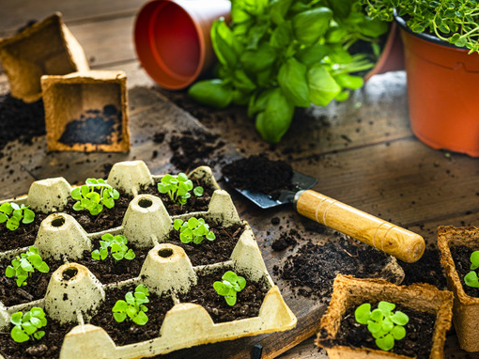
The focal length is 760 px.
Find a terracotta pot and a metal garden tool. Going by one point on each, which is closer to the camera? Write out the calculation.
Terracotta pot: at (468, 86), depth ≈ 81.7 cm
Metal garden tool: at (343, 218), depth ≈ 72.7 cm
Depths: 72.7 < 81.7
Closer: metal garden tool
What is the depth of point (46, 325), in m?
0.647
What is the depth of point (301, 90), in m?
0.834
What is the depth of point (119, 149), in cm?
87.8
